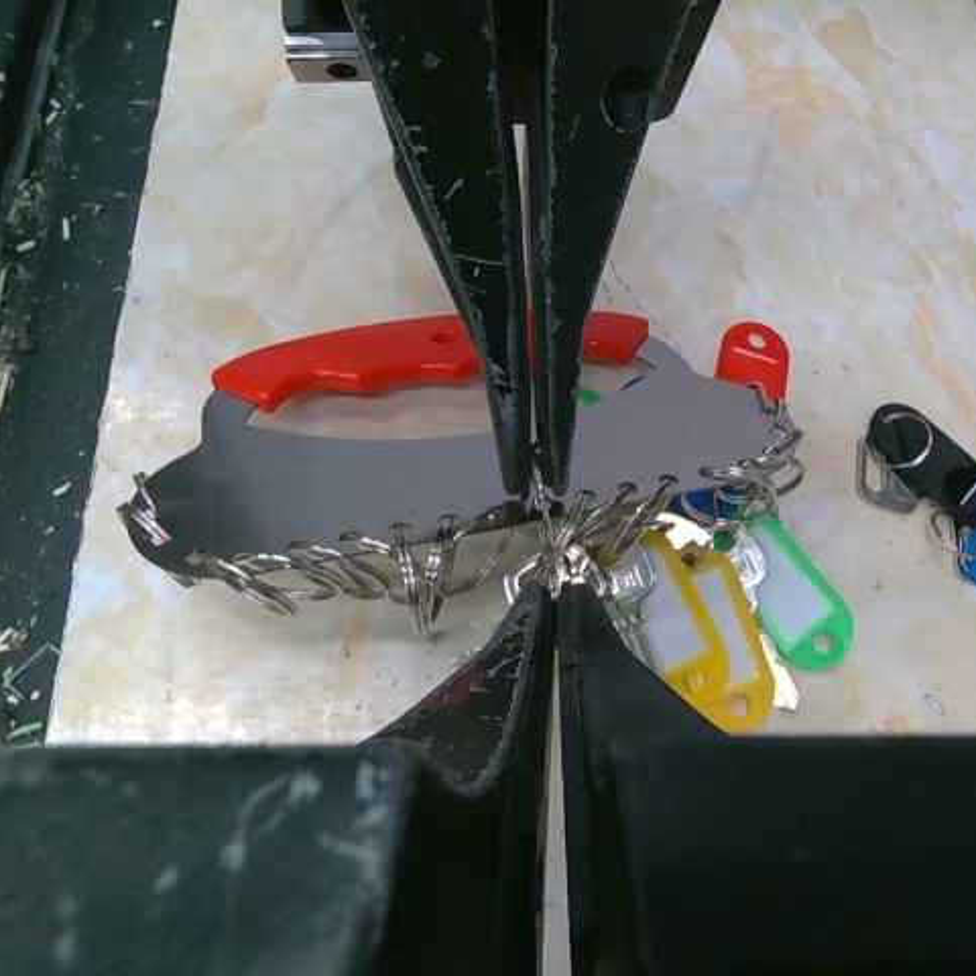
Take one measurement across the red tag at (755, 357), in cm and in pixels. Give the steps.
Actual span: about 2.2 cm
Endpoints: (720, 342), (789, 371)
Span in the image = sqrt((789 - 720)^2 + (371 - 342)^2) = 75 px
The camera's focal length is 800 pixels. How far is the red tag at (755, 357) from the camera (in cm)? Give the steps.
Depth = focal length * actual span / span in the image = 800 * 2.2 / 75 = 23.5 cm
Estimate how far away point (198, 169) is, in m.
0.234
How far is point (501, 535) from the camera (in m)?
0.171
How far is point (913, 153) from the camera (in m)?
0.294
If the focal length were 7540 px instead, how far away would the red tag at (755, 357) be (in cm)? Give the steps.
Depth = focal length * actual span / span in the image = 7540 * 2.2 / 75 = 221.2 cm
